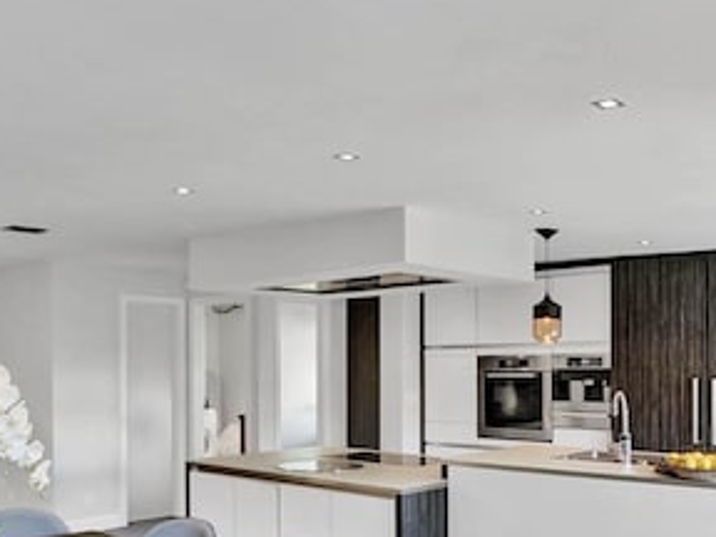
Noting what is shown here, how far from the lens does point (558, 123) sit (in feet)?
9.50

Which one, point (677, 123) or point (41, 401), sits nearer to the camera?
point (677, 123)

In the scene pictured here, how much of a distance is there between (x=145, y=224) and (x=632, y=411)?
3.60m

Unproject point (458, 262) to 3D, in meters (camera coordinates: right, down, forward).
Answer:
(0.56, -0.03, 4.70)

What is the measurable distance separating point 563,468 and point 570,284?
2.68 meters

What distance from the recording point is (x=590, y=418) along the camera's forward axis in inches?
240

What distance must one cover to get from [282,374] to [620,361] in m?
3.09

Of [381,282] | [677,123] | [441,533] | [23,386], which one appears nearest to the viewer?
[677,123]

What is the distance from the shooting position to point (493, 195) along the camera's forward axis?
4.08 m

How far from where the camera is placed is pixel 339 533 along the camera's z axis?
14.0ft

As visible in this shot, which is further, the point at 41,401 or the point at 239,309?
the point at 239,309

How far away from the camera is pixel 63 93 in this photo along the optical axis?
2.72 meters

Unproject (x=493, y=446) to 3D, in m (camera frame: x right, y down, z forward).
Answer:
(1.05, 1.38, 6.36)

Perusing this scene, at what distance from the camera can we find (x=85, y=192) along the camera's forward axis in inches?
169

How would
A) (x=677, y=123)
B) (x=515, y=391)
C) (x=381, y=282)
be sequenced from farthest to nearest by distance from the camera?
(x=515, y=391), (x=381, y=282), (x=677, y=123)

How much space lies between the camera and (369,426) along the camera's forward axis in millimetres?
7200

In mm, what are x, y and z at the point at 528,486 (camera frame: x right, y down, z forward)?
(837, 1069, 4010)

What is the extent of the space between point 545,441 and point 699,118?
3.89 meters

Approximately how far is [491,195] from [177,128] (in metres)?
1.60

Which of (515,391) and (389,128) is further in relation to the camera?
(515,391)

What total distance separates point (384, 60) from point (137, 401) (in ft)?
20.4

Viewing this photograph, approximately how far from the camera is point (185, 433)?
25.5 feet

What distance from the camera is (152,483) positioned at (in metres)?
7.91
